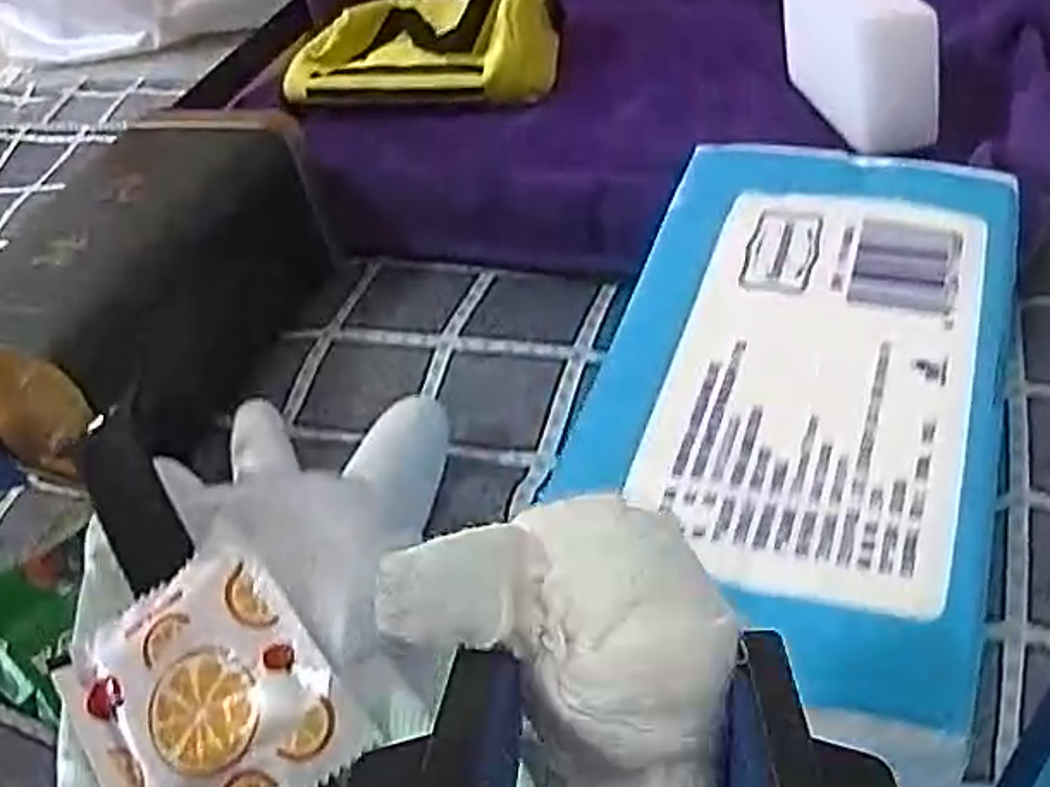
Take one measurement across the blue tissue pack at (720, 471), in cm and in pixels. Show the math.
True size ≈ 8.8 cm
Edges: (560, 452), (998, 504)
Size in pixels = √((998 - 560)² + (504 - 452)²) = 441 px
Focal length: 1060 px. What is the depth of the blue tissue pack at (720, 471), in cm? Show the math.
Distance = focal length · true size / size in pixels = 1060 · 8.8 / 441 = 21.2 cm
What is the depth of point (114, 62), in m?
0.519
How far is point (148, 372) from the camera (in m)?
0.279
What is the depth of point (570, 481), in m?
0.210
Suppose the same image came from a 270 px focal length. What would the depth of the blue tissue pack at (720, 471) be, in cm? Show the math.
Distance = focal length · true size / size in pixels = 270 · 8.8 / 441 = 5.4 cm
